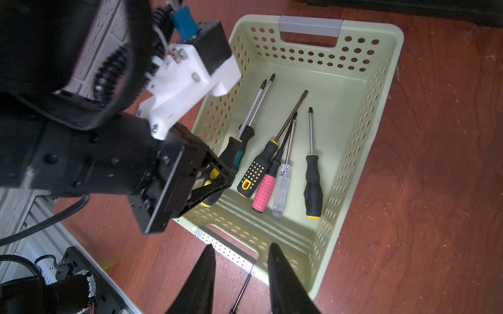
Operator: Left/right offset of the pink screwdriver at pixel (264, 192) with respect to the end effector? Tell me briefly.
Robot: About 1 inch to the right, I think.
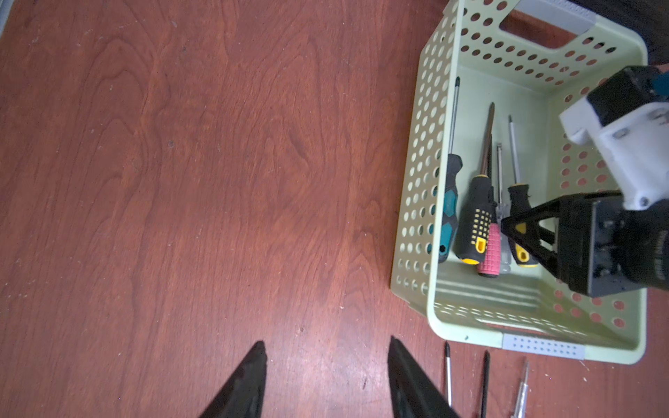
Operator: Left/right offset of the teal screwdriver at pixel (454, 163) with respect to the end effector? Tell me briefly.
Robot: About 5 inches to the right, I think.
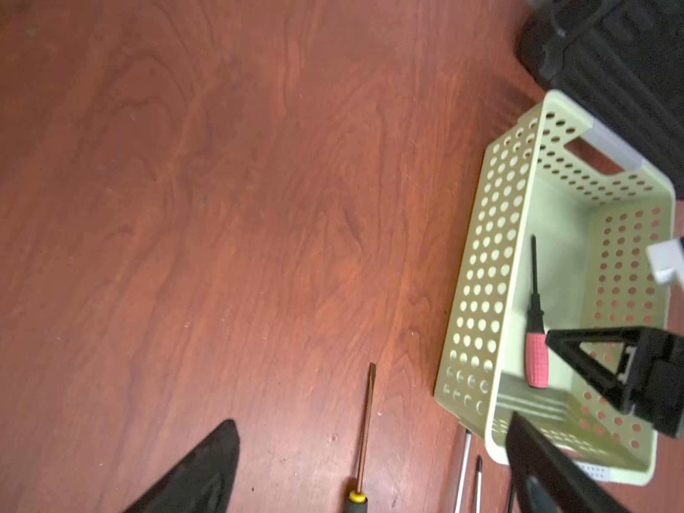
Operator: Left/right offset of the screwdriver at pixel (536, 357) with respect to the end effector? Tell me briefly.
Robot: About 7 inches to the right, I think.
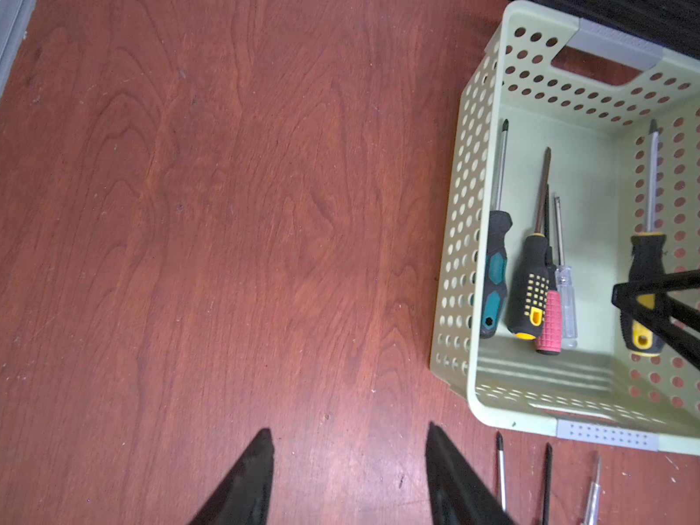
Operator: Left/right offset of the yellow-patched screwdriver at pixel (643, 341) with respect to the end effector? Tell me briefly.
Robot: About 8 inches to the right, I think.
